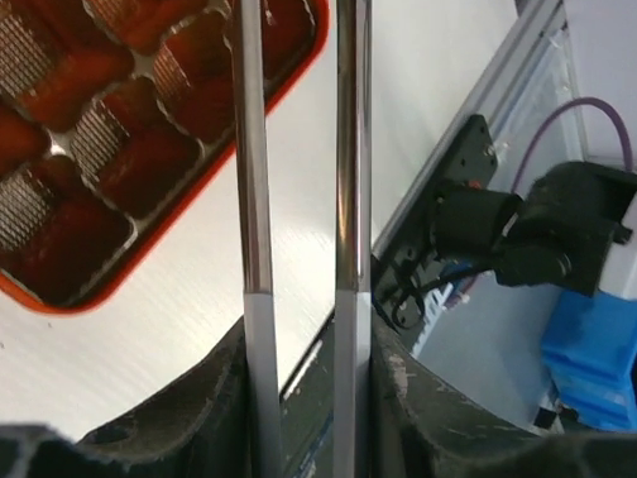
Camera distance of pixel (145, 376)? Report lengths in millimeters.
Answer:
286 mm
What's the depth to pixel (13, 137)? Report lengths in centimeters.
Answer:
18.4 cm
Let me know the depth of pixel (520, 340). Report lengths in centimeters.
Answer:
67.4 cm
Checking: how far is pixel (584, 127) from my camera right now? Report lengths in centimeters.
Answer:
70.0 cm
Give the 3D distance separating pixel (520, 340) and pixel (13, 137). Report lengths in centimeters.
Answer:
62.5 cm
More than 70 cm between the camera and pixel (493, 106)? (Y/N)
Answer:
N
